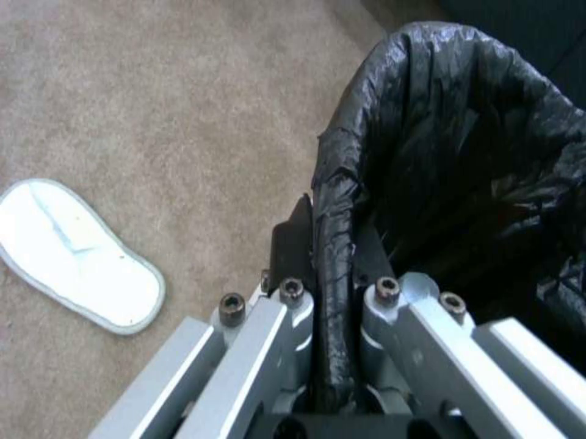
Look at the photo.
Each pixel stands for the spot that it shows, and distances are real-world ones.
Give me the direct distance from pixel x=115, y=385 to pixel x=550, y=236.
45.6 cm.
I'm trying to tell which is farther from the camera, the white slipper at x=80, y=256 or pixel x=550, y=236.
The white slipper at x=80, y=256.
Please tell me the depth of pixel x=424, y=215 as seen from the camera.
17.6 cm.
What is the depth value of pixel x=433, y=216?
17.7 cm.
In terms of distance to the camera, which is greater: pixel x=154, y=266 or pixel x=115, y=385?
Pixel x=154, y=266.
